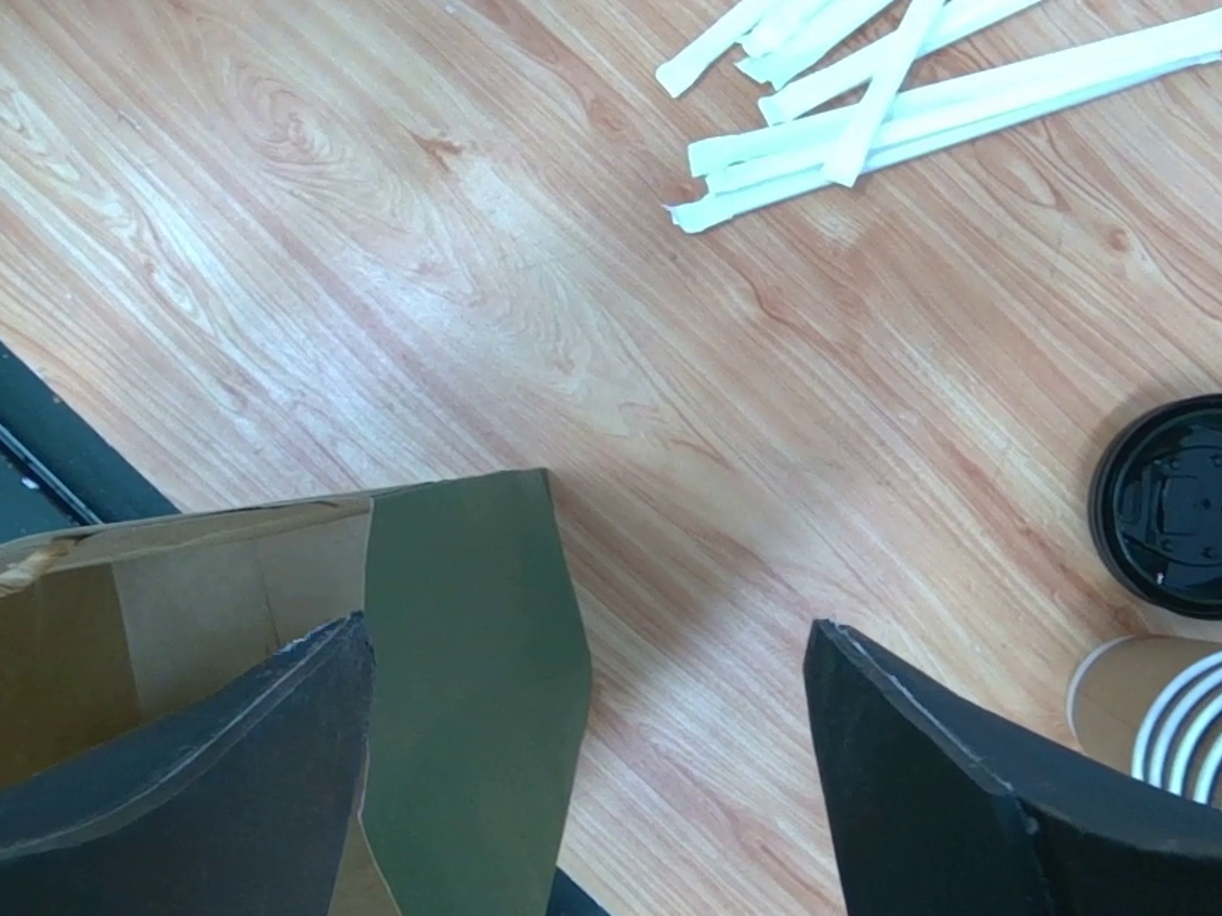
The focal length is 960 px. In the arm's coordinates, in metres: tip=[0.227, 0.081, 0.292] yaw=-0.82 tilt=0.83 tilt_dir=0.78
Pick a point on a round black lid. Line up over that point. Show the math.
Round black lid: pixel (1215, 506)
Going straight down, the gripper lands at: (617, 537)
Error right in the image: about 0.249 m
Error up in the image: about 0.012 m
Image right, in the arm's axes = (cos(yaw), sin(yaw)) = (cos(-0.82), sin(-0.82)) = (0.682, -0.731)
Image up, in the arm's axes = (-sin(yaw), cos(yaw)) = (0.731, 0.682)
Move = error right * image right + error up * image up = 0.249 * (0.682, -0.731) + 0.012 * (0.731, 0.682) = (0.179, -0.174) m
Goal = tip + move = (0.227, 0.081) + (0.179, -0.174) = (0.406, -0.093) m
Distance to move = sqrt(0.179^2 + (-0.174)^2) = 0.250 m
Lined up before the move (within 0.02 m)? 0.250 >= 0.02, so no
